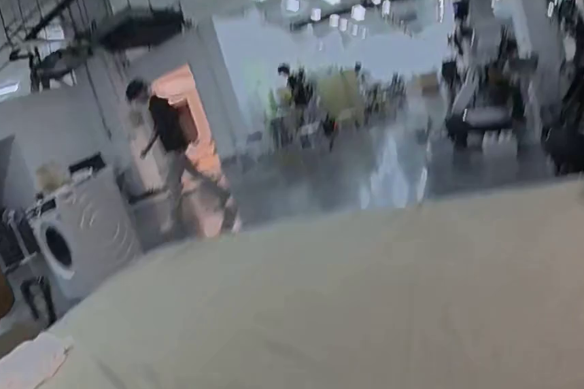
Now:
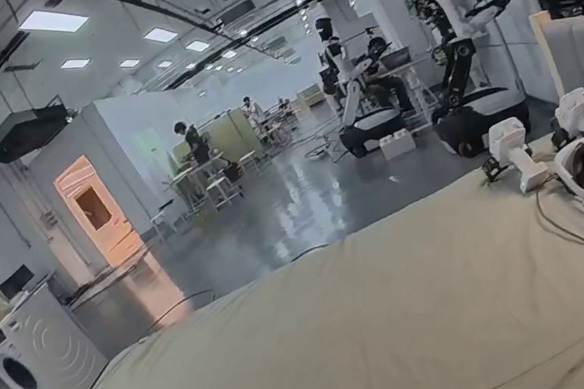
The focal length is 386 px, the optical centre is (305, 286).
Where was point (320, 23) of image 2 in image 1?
[457, 4]
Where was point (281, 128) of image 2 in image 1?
[388, 103]
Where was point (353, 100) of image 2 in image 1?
[469, 89]
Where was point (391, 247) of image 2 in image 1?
[472, 220]
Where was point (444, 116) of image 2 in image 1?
[556, 132]
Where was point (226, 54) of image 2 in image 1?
[356, 12]
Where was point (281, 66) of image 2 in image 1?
[406, 41]
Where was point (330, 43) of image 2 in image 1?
[462, 24]
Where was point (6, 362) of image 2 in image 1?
[49, 231]
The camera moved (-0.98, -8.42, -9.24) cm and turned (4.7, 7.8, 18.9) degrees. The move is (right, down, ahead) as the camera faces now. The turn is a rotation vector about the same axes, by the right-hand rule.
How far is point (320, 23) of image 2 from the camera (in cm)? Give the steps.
In image 1: (457, 4)
Lens distortion: too large to triangulate
Estimated depth ≈ 348.6 cm
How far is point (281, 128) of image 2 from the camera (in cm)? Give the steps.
In image 1: (388, 103)
Lens distortion: too large to triangulate
Estimated depth ≈ 675.7 cm
